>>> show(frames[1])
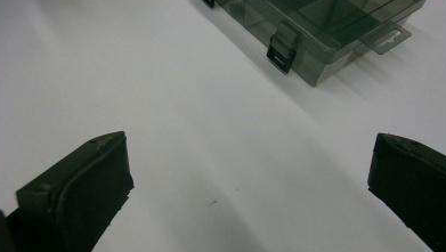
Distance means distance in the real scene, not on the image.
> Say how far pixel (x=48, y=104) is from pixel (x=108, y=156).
179 mm.
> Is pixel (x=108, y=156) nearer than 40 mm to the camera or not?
No.
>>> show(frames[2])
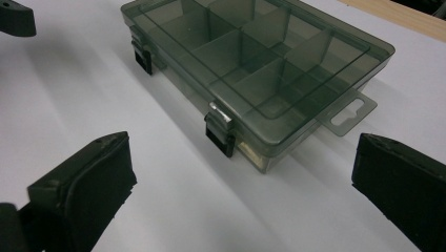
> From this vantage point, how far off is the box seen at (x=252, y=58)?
201 mm.
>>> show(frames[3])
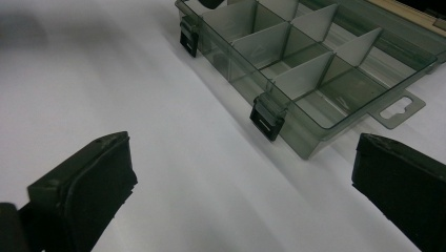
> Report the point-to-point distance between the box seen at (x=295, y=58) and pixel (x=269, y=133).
89 mm.
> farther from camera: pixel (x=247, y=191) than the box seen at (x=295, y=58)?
No.
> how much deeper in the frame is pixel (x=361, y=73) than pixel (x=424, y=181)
100 mm.
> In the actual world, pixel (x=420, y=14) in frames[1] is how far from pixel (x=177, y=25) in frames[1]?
267 mm.
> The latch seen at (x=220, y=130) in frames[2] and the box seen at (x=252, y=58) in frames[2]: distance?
85 mm.
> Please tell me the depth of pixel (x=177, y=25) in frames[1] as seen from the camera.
259 mm.
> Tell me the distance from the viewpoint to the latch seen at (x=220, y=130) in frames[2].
151 mm.
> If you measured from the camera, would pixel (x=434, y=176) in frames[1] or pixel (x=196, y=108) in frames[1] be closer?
Pixel (x=434, y=176) in frames[1].
